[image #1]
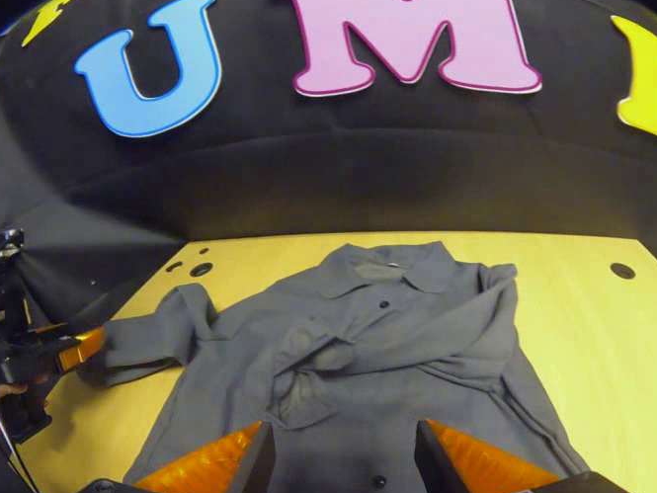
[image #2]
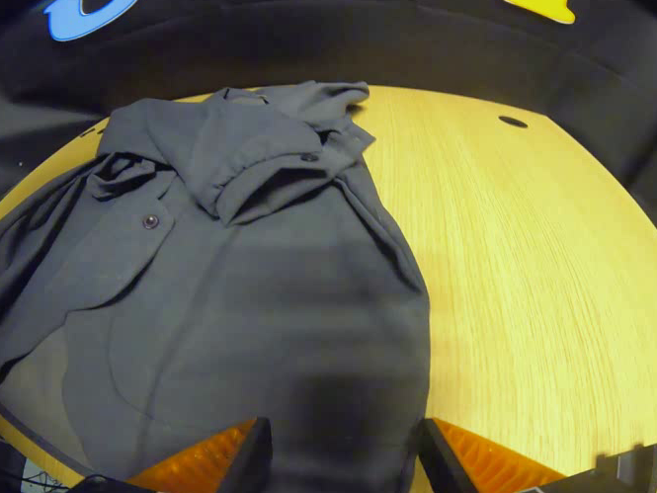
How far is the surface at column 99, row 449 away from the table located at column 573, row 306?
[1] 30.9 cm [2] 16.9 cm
[1] 30.9 cm
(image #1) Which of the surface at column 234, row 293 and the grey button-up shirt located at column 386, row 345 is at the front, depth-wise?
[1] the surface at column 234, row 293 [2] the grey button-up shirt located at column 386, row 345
[2] the grey button-up shirt located at column 386, row 345
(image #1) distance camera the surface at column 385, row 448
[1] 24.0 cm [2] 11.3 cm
[1] 24.0 cm
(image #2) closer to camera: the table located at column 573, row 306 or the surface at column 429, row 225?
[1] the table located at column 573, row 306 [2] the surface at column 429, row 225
[1] the table located at column 573, row 306
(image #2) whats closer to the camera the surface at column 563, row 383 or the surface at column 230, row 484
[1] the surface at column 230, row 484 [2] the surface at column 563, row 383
[1] the surface at column 230, row 484
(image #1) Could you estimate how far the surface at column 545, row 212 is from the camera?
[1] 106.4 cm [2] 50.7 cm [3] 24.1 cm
[2] 50.7 cm
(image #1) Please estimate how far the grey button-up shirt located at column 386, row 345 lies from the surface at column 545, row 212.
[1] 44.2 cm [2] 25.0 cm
[1] 44.2 cm
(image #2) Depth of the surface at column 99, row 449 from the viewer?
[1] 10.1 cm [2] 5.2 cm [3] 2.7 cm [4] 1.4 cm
[1] 10.1 cm
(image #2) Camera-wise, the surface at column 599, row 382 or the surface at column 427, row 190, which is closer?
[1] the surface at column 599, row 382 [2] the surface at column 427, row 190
[1] the surface at column 599, row 382
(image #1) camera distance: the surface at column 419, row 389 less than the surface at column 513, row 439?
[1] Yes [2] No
[2] No
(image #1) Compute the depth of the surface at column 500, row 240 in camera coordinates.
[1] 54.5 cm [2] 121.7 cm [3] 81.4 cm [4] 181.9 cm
[1] 54.5 cm
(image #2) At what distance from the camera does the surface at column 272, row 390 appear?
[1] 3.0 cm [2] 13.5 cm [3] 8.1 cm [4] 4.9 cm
[2] 13.5 cm
